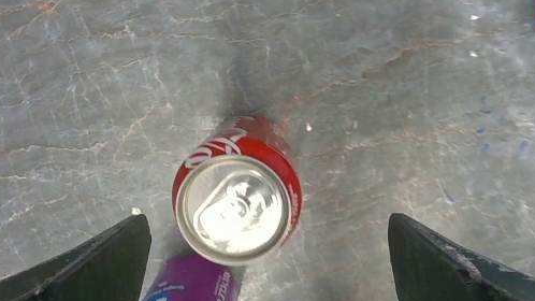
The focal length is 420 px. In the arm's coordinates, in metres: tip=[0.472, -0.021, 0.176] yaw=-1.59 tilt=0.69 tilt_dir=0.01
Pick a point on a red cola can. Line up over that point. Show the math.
Red cola can: pixel (236, 192)
Spot straight below the gripper: (270, 191)
Gap right in the picture ≈ -0.016 m
Gap up in the picture ≈ 0.000 m
Picture right, in the arm's axes = (cos(yaw), sin(yaw)) = (cos(-1.59), sin(-1.59)) = (-0.019, -1.000)
Picture up, in the arm's axes = (-sin(yaw), cos(yaw)) = (1.000, -0.019)
Move = gap right × picture right + gap up × picture up = -0.016 × (-0.019, -1.000) + 0.000 × (1.000, -0.019) = (0.000, 0.016) m
New position = tip + move = (0.472, -0.021) + (0.000, 0.016) = (0.472, -0.005) m
Distance to move = √(0.000² + 0.016²) = 0.016 m
Lined up already (within 0.02 m)? 0.016 < 0.02, so yes
